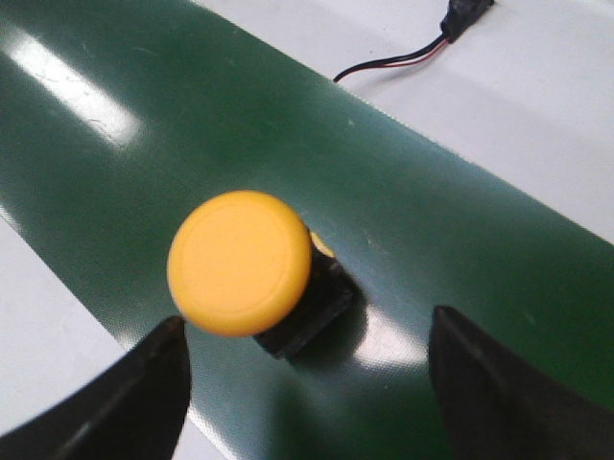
Query: What is the depth value of the spot at pixel [186, 27]? Report lengths in centimetres. Digits only.
Result: 25.0
Query: What is the depth value of the spot at pixel [484, 297]? Report lengths in centimetres. Digits only.
Result: 17.4
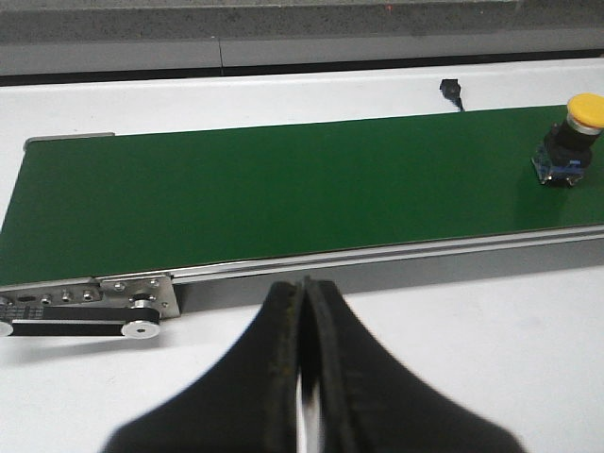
Query: What is the depth value of the spot at pixel [247, 274]? Report lengths in centimetres. Digits only.
Result: 36.0
Query: What is the depth value of the spot at pixel [453, 353]? Report lengths in centimetres. Digits only.
Result: 38.0
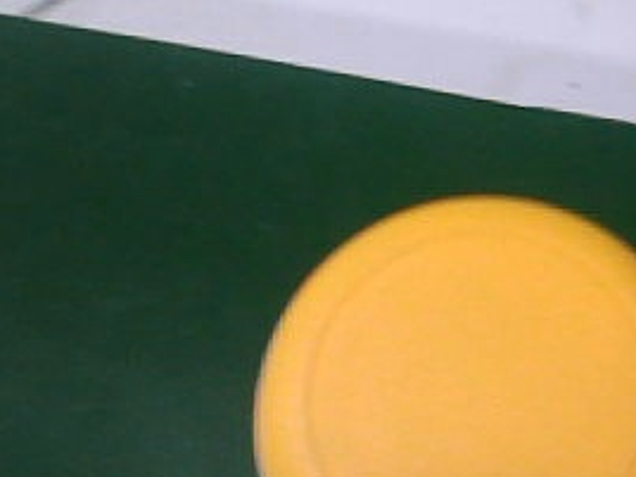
Query: What is the depth value of the spot at pixel [43, 46]? Report lengths in centimetres. Digits only.
Result: 35.9
Query: What is the depth value of the spot at pixel [100, 354]? Report lengths in centimetres. Digits only.
Result: 30.6
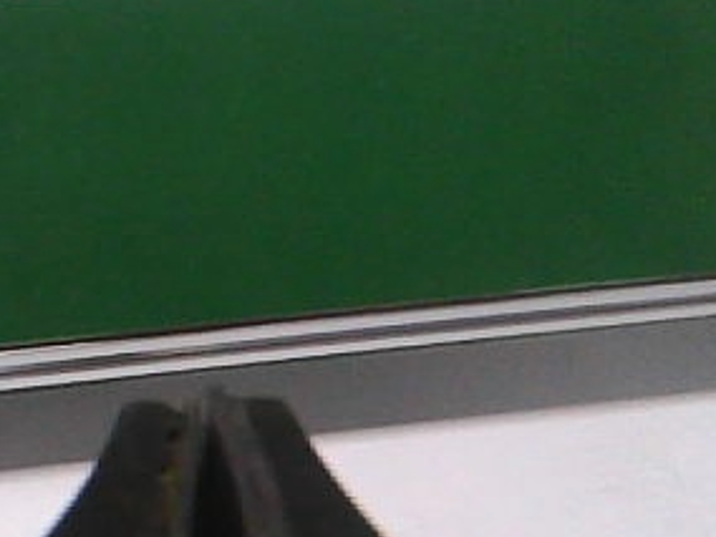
Query: What is the depth value of the spot at pixel [76, 86]? Report lengths in centimetres. Digits only.
Result: 40.1
Query: What is the depth value of the spot at pixel [205, 46]? Report lengths in centimetres. Digits only.
Result: 42.0
